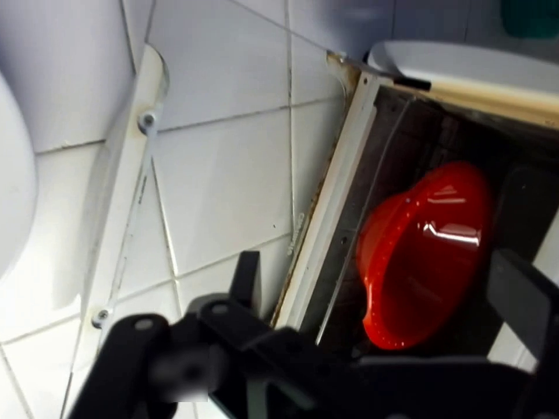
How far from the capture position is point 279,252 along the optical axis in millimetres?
378

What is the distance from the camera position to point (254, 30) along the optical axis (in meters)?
0.286

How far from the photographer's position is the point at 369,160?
353mm

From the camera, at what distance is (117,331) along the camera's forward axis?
4.14 inches

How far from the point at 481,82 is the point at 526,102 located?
0.028 meters

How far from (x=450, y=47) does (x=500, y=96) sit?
1.85 inches

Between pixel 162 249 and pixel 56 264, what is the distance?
66mm

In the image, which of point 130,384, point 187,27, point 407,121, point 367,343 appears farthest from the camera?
point 367,343

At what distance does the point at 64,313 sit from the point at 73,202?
0.078 m

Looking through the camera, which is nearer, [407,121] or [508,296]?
[508,296]

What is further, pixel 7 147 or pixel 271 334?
pixel 7 147

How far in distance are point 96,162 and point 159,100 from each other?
0.203 feet

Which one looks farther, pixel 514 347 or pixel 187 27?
pixel 187 27

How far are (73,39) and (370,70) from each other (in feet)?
0.623

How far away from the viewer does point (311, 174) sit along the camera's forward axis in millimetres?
364

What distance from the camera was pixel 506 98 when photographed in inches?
9.66

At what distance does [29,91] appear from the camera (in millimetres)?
227

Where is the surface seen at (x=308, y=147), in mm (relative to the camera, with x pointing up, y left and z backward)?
(51, -24, -351)

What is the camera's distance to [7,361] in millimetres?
275

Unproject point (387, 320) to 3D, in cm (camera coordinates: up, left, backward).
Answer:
(-8.8, -8.5, -33.2)

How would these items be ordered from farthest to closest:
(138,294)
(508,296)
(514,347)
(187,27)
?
(138,294) → (187,27) → (514,347) → (508,296)

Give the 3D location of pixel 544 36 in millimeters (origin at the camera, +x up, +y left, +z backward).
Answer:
(187, -287, -452)

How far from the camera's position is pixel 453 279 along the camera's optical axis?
37.1 cm
